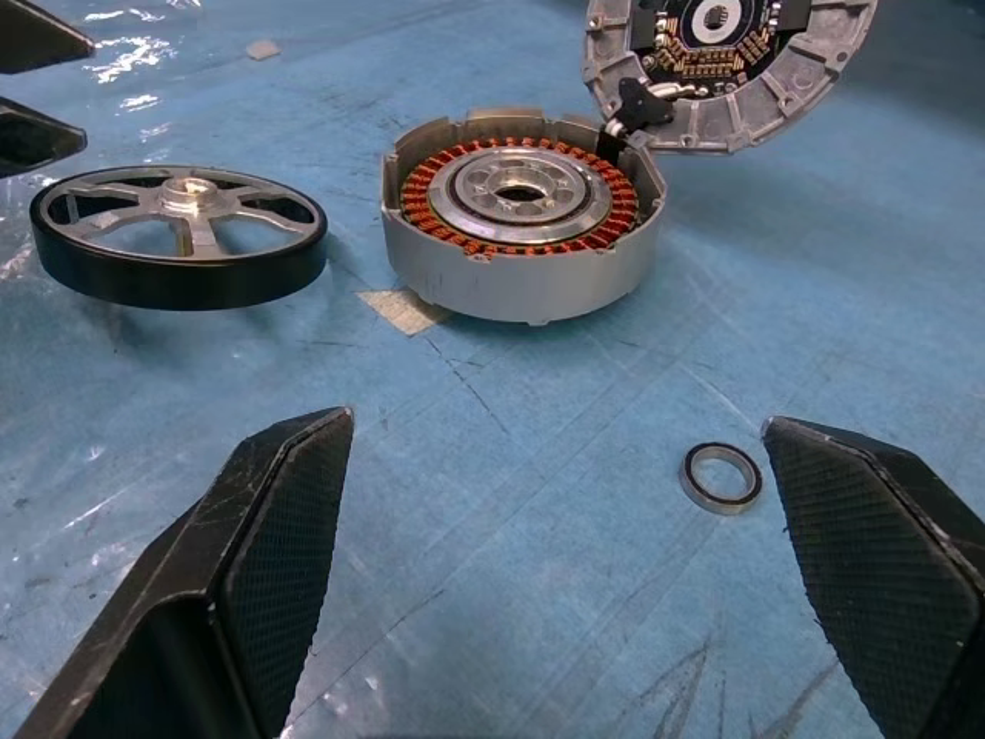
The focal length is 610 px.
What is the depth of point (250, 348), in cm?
18.6
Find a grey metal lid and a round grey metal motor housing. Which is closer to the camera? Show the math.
Grey metal lid: pixel (741, 68), depth: about 19.7 cm
Round grey metal motor housing: pixel (517, 288), depth: about 17.4 cm
Comparison: 17.4 < 19.7
Closer: round grey metal motor housing
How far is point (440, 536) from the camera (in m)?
0.145
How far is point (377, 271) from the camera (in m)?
0.214
